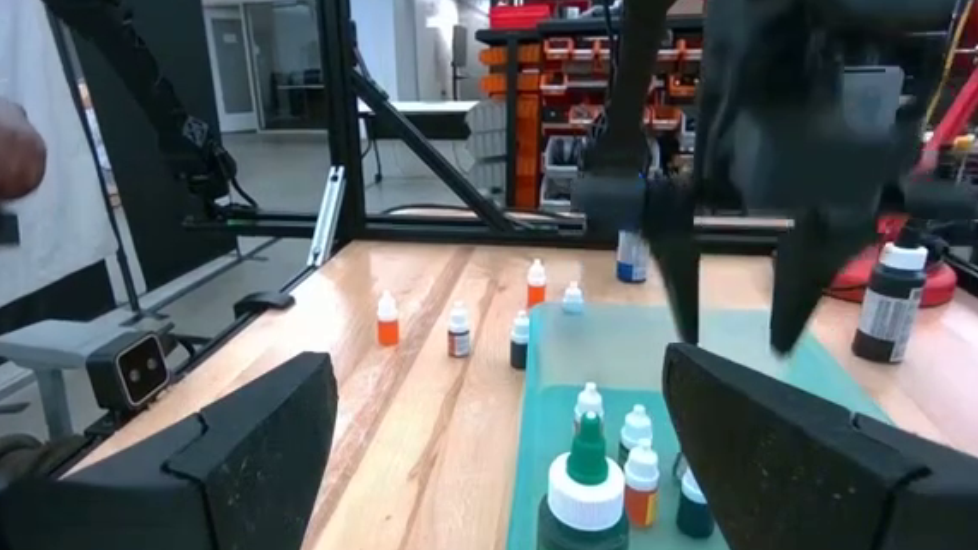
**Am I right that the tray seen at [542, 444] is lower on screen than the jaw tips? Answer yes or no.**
yes

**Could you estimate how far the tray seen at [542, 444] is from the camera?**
36.5cm

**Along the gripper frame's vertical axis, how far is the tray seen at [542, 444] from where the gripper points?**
18.0cm down

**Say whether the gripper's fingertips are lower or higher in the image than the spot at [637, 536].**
higher

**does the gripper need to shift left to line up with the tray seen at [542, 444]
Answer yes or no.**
no

